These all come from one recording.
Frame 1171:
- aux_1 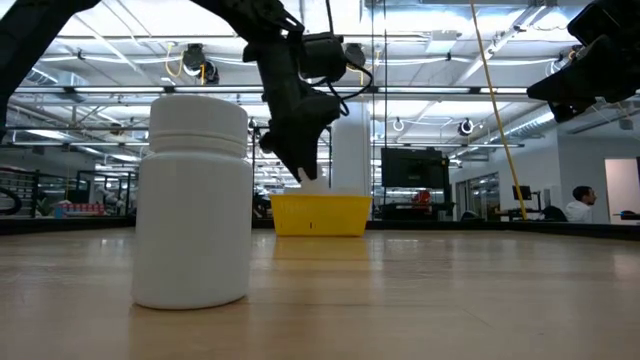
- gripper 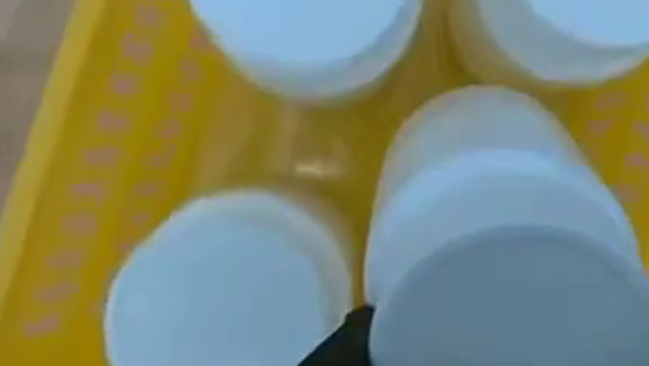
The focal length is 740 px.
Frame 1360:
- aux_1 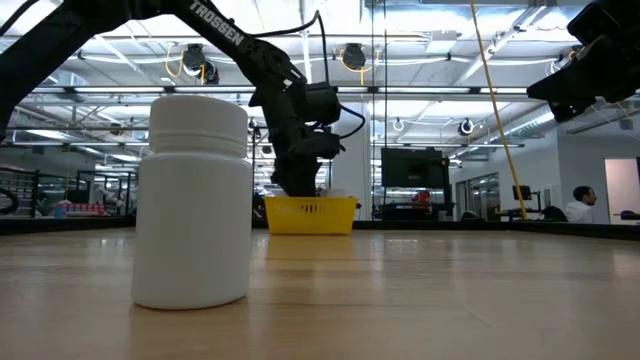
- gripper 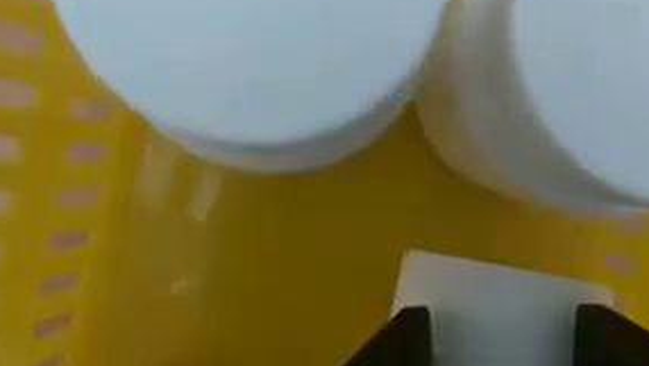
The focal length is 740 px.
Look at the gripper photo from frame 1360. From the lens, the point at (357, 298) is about 14cm away.
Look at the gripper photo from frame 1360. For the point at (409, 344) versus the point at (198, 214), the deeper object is the point at (198, 214).
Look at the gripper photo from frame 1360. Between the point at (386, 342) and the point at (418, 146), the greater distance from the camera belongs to the point at (418, 146).
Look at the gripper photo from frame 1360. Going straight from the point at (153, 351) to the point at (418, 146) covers 6cm.
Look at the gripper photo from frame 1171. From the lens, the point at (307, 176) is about 19cm away.
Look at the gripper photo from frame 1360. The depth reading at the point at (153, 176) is 13cm.
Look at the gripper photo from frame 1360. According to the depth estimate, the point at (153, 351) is 14cm from the camera.
